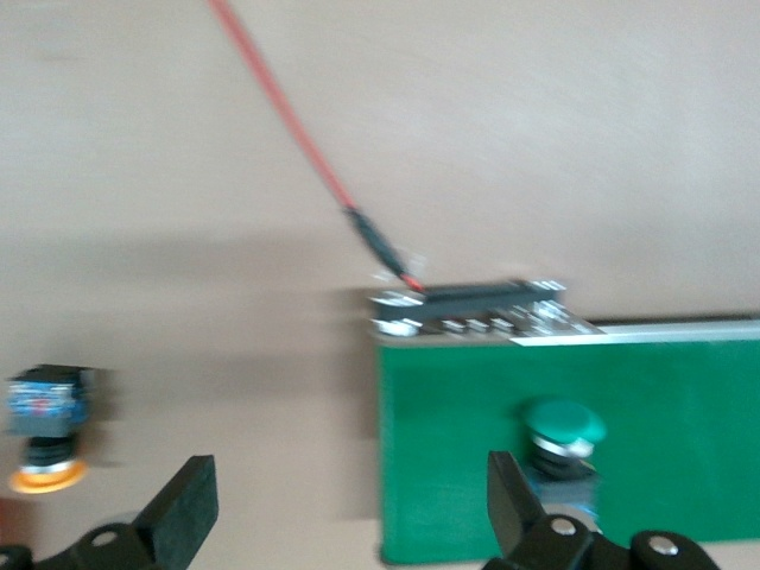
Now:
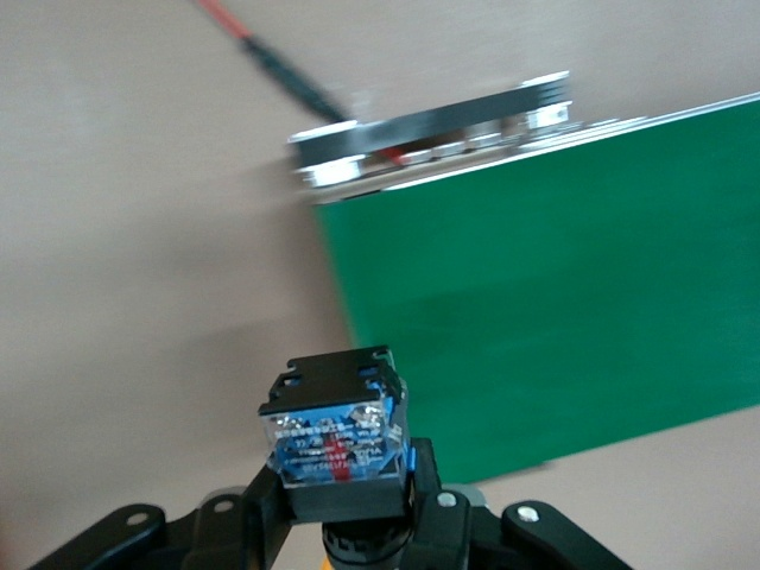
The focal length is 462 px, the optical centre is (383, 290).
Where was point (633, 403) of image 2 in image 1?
hidden
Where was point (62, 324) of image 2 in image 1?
[153, 372]
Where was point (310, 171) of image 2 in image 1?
[381, 323]
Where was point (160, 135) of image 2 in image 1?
[269, 256]
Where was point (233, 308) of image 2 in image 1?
[285, 386]
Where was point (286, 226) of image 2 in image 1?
[342, 335]
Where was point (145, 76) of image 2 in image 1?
[271, 215]
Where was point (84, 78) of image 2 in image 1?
[229, 209]
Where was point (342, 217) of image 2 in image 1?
[396, 358]
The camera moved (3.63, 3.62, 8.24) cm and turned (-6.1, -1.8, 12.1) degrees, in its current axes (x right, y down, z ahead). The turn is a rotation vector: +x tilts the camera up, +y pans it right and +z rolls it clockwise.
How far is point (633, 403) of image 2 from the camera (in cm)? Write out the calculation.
In image 1: hidden, so can't triangulate
Estimated depth: about 22.1 cm
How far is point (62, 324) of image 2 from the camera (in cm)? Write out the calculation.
In image 1: (153, 372)
Lens distortion: small
With the camera's turn undone = (153, 372) rotated by (6.1, 1.8, -12.1) degrees = (191, 365)
Parallax in x = 191 - 62 = 129 px
Pixels from centre = 191 - 383 = -192 px
Depth = (focal length * move right - pixels from centre * move ahead) / parallax = (462 * 3.63 - (-192) * 8.24) / 129 = (1677.06 - (-1582.08)) / 129 = 3259.14 / 129 = 25.3 cm
